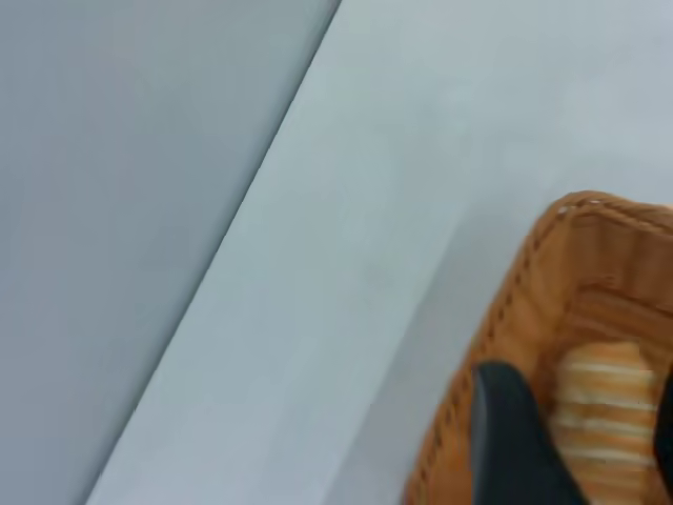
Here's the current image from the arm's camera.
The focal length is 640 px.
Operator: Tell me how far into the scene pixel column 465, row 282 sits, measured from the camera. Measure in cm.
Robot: 53.4
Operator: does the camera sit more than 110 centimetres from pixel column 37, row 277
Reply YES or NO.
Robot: NO
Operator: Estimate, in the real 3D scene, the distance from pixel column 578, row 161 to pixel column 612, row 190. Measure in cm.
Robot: 3.8
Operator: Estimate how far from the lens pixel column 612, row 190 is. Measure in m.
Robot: 0.520
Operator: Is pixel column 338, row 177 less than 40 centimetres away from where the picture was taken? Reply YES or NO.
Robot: NO
